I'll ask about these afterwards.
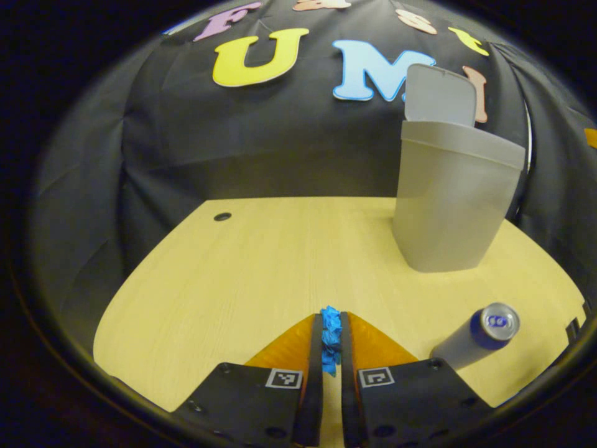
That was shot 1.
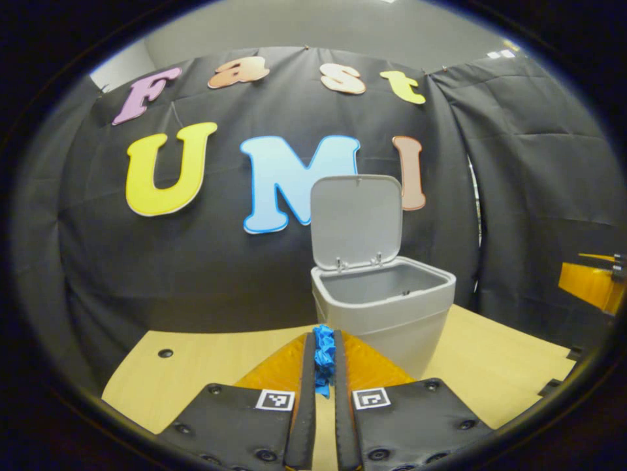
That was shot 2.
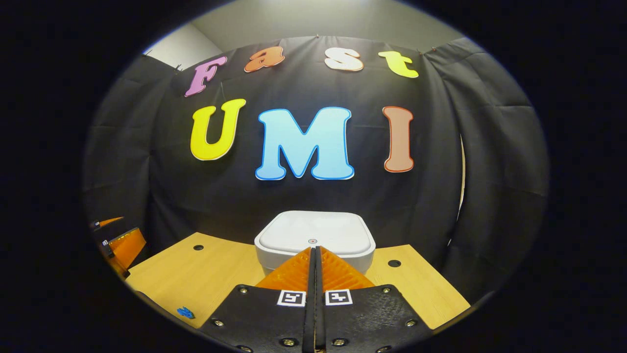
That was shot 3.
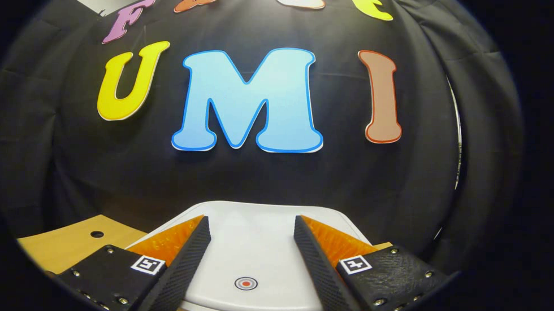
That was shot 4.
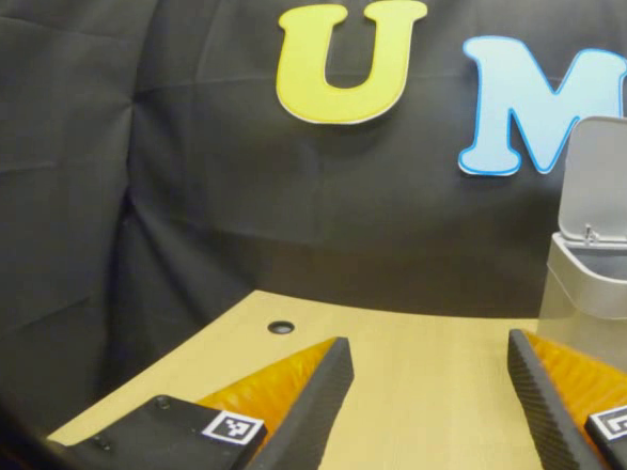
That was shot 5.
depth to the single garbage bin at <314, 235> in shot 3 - 9.9 inches
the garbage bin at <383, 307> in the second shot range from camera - 9.0 inches
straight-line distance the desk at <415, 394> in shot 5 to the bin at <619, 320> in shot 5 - 14.2 inches
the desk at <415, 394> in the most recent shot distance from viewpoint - 19.7 inches
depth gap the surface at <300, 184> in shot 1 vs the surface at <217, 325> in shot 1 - 18.0 inches
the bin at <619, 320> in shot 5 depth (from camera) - 9.3 inches
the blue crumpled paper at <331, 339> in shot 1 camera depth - 3.9 inches
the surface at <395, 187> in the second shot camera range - 17.6 inches
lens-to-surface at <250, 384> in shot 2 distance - 2.6 inches
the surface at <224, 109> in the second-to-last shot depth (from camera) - 14.7 inches
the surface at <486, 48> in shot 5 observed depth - 21.4 inches
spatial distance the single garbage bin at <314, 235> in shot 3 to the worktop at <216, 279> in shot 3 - 17.0 inches
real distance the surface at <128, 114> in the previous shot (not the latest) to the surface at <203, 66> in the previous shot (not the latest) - 10.7 inches
